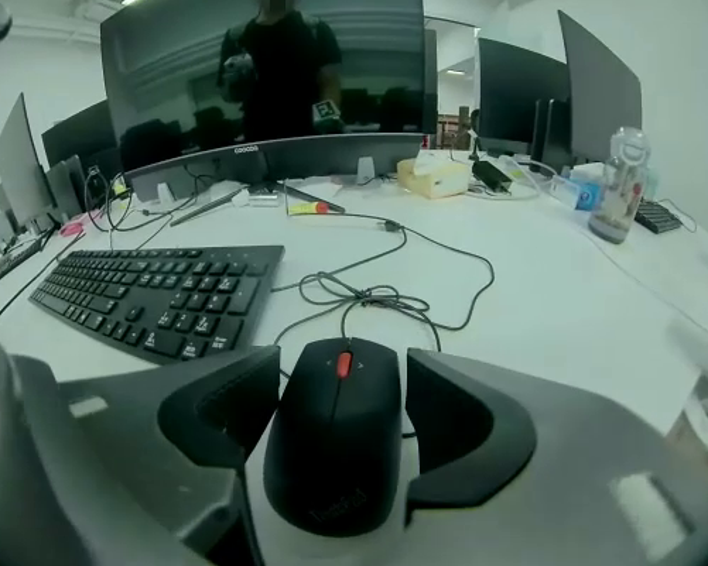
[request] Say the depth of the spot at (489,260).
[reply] Roughly 23 cm.
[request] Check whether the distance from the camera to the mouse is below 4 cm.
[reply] No.
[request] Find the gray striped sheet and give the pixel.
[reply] Gray striped sheet not visible.
